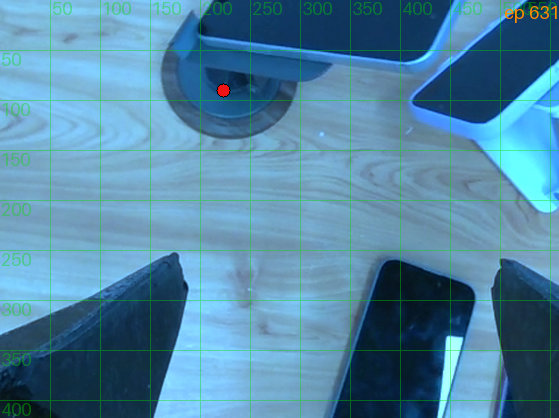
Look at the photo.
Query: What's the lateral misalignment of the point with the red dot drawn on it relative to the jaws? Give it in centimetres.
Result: 8.1 left
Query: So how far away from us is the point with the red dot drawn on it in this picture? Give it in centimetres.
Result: 36.6
